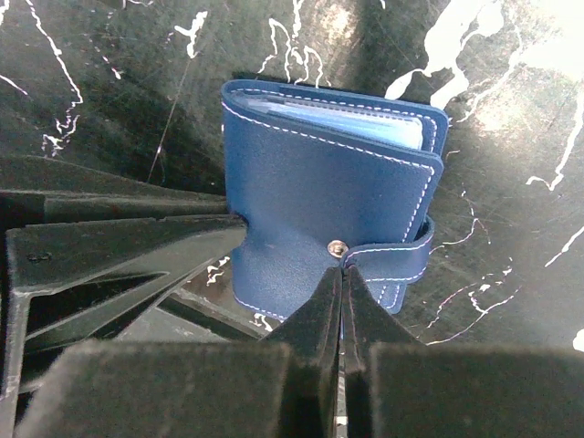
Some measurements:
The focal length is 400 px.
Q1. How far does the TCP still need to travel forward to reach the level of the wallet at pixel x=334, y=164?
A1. 18 mm.

